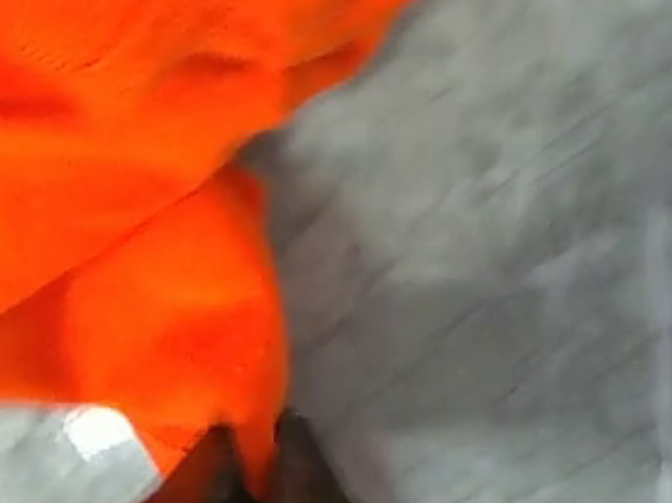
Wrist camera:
Which of the two, the spot at [636, 157] or the spot at [91, 494], is further from the camera? Answer: spot at [91, 494]
What's the distance from my viewpoint to the spot at [375, 382], in millimeters? Number only. Answer: 152
Straight-line distance, the spot at [636, 157] to the spot at [651, 98], in millimeters? Number only. Answer: 8
Check: the spot at [651, 98] nearer than 78 mm to camera? (yes/no) Answer: no
Can you estimate how far the spot at [257, 262] is from the spot at [191, 333], in millimeters? Number only. Answer: 14
distance from camera to the spot at [257, 262], in millimeters? Number only. Answer: 133
